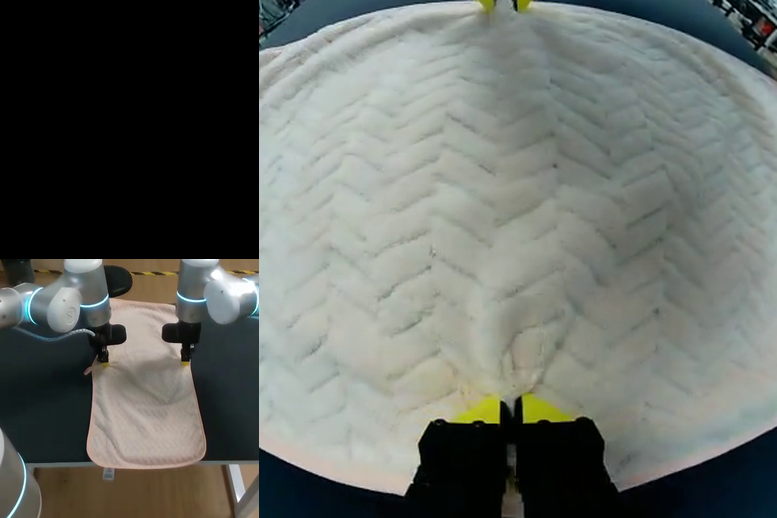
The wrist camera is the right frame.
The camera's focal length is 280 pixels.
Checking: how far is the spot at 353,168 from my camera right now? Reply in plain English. It's about 11.2 centimetres away.
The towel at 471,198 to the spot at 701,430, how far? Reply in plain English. Just about 16.3 centimetres.
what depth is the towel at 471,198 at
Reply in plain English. 11.3 centimetres from the camera.
